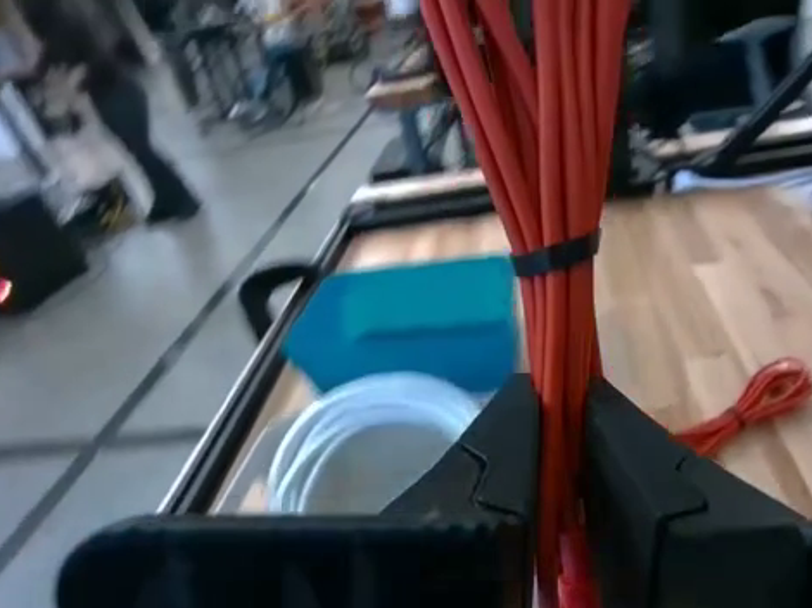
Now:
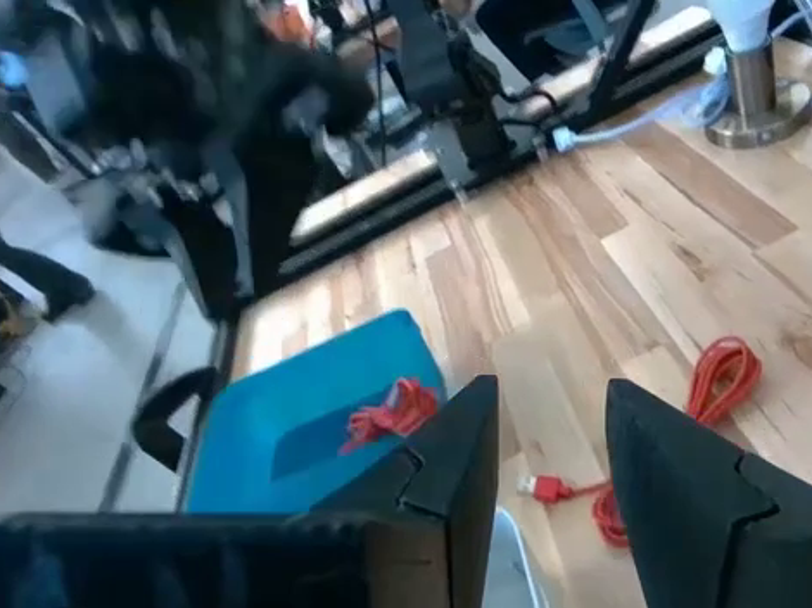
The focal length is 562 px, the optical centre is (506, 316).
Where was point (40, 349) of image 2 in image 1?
[129, 246]
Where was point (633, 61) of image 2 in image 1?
[762, 139]
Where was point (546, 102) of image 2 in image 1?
[677, 149]
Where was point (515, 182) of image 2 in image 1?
[626, 204]
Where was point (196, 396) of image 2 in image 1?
[300, 280]
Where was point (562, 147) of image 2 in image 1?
[679, 187]
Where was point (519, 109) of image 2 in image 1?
[653, 146]
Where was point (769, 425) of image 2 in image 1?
[807, 438]
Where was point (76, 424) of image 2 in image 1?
[136, 317]
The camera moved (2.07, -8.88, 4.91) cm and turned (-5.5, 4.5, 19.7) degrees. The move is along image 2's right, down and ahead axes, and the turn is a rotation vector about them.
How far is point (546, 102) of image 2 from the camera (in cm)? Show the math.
Match in image 1: (677, 149)
Lens distortion: small
With the camera's turn undone = (677, 149) rotated by (5.5, -4.5, -19.7) degrees = (560, 51)
Disparity in y = 51 - 102 = -51 px
Pixels from centre = 51 - 316 = -265 px
Depth = (focal length × move down - pixels from centre × move ahead) / disparity = (562 × (-8.88) - (-265) × 4.91) / (-51) = (-4990.56 - (-1301.15)) / (-51) = -3689.41 / (-51) = 72.3 cm
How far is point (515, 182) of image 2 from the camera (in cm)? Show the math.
Match in image 1: (626, 204)
Lens distortion: small
With the camera's turn undone = (626, 204) rotated by (5.5, -4.5, -19.7) degrees = (529, 122)
Disparity in y = 122 - 182 = -60 px
Pixels from centre = 122 - 316 = -194 px
Depth = (focal length × move down - pixels from centre × move ahead) / disparity = (562 × (-8.88) - (-194) × 4.91) / (-60) = (-4990.56 - (-952.54)) / (-60) = -4038.02 / (-60) = 67.3 cm
